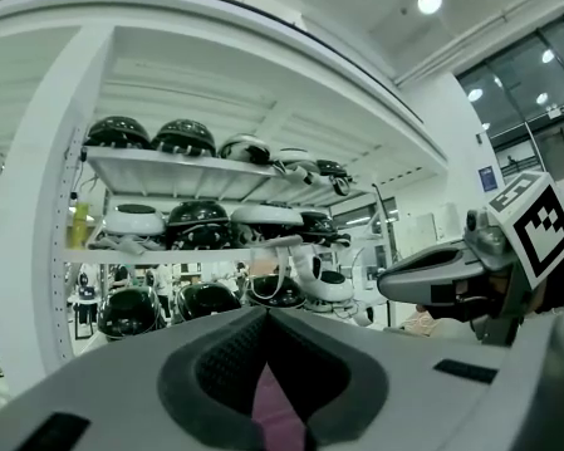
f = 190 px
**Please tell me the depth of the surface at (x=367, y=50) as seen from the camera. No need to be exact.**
288 cm.

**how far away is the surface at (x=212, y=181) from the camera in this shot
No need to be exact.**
102 cm.

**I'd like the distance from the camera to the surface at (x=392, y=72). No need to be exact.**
337 cm.

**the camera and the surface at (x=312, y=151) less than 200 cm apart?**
No.

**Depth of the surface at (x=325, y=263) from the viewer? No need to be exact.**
613 cm.

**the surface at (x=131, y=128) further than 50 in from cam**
No.

